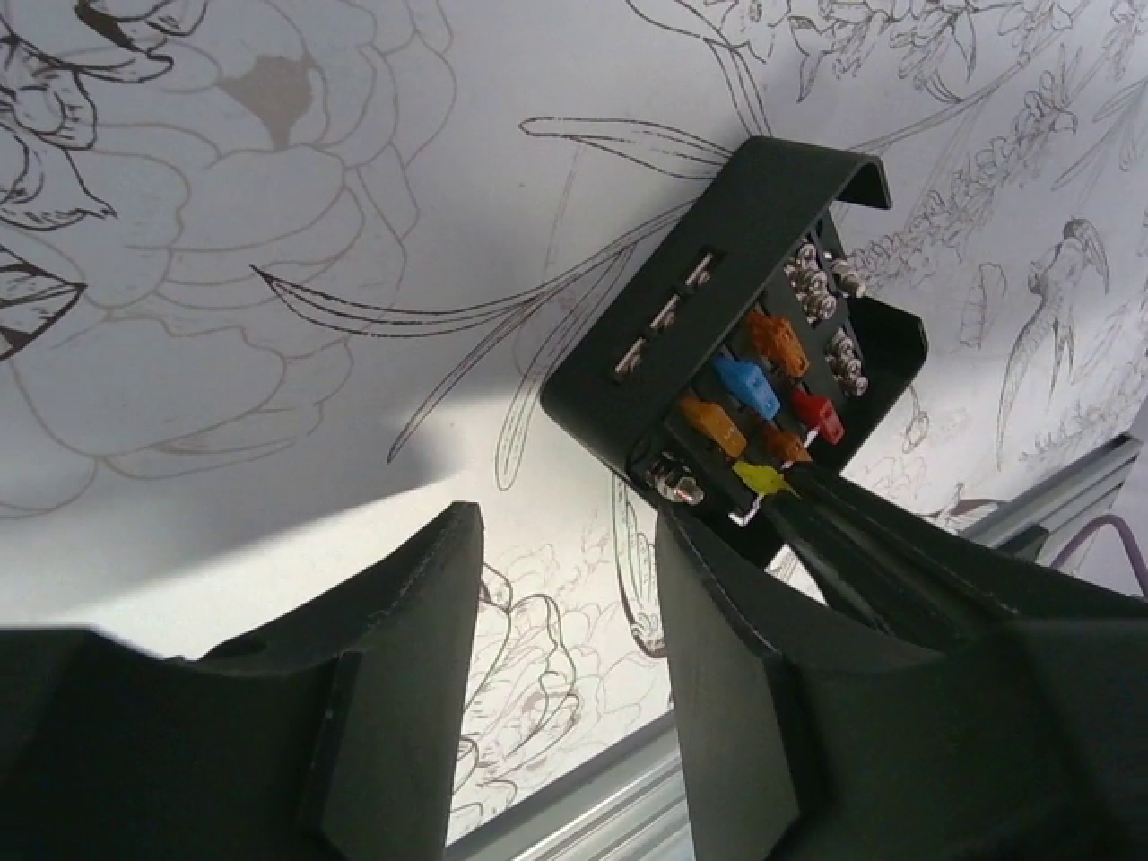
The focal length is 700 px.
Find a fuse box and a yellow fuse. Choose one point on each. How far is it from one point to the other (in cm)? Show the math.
Fuse box: at (743, 357), depth ≈ 16.4 cm
Yellow fuse: at (763, 479), depth ≈ 18.2 cm
Gap in the image plane ≈ 3.1 cm
Depth gap = 18.2 - 16.4 = 1.8 cm
Total distance = √(gap in the image plane² + depth gap²) = √(3.1² + 1.8²) = 3.6 cm
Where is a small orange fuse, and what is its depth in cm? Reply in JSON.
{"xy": [775, 339], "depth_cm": 15.9}
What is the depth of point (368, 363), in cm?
13.7
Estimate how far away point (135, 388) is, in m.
0.113
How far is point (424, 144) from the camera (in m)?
0.124
